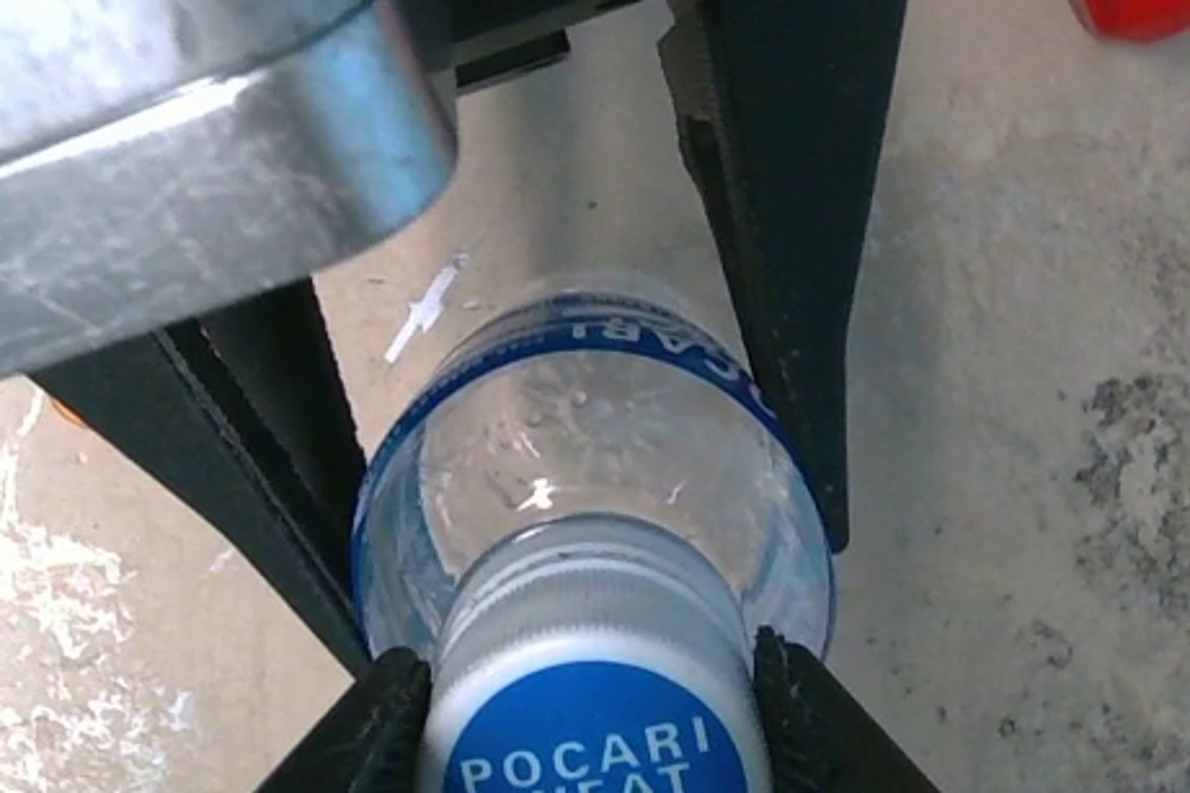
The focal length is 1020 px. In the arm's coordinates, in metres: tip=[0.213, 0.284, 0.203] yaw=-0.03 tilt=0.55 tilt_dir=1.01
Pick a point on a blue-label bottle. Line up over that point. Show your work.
Blue-label bottle: pixel (602, 419)
Going straight down, the gripper lands at: (591, 695)
Gap right in the picture ≈ 0.009 m
Gap up in the picture ≈ 0.023 m
Picture right, in the arm's axes = (cos(yaw), sin(yaw)) = (cos(-0.03), sin(-0.03)) = (1.000, -0.030)
Picture up, in the arm's axes = (-sin(yaw), cos(yaw)) = (0.030, 1.000)
Move = gap right × picture right + gap up × picture up = 0.009 × (1.000, -0.030) + 0.023 × (0.030, 1.000) = (0.010, 0.023) m
Goal = tip + move = (0.213, 0.284) + (0.010, 0.023) = (0.223, 0.307) m
Length of the move = √(0.010² + 0.023²) = 0.025 m
Lined up before the move (within 0.02 m)? 0.025 ≥ 0.02, so no
